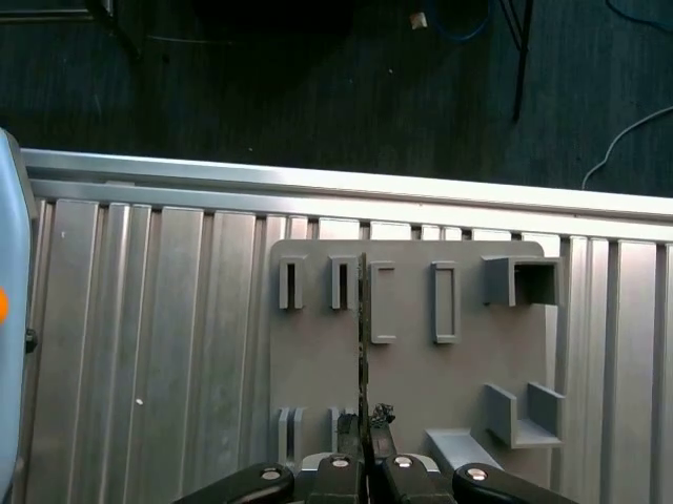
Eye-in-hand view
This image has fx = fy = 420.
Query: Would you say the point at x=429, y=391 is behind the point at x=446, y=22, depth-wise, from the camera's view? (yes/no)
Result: no
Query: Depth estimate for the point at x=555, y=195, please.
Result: around 32.6 cm
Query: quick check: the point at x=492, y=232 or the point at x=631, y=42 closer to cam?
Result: the point at x=492, y=232
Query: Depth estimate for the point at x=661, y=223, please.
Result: around 33.5 cm
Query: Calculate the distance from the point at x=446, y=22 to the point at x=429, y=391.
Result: around 118.1 cm
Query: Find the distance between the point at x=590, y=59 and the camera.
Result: around 120.9 cm
